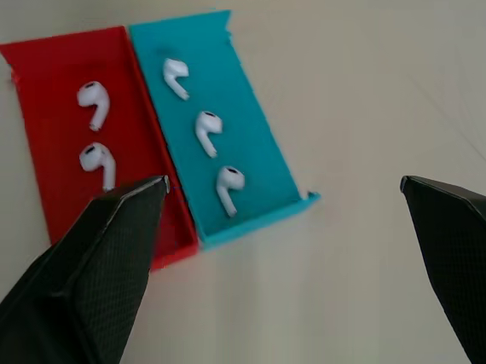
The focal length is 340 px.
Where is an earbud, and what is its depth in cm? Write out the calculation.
Position in the image: (95, 157)
Opposite edges: (84, 148), (114, 178)
Apparent span = √((114 − 84)² + (178 − 148)²) = 42 px
Actual span ≈ 2.7 cm
Depth = focal length × actual span ÷ apparent span = 340 × 2.7 ÷ 42 = 21.9 cm
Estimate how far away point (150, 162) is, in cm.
22.6
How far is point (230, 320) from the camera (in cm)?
20.1
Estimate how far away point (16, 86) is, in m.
0.228
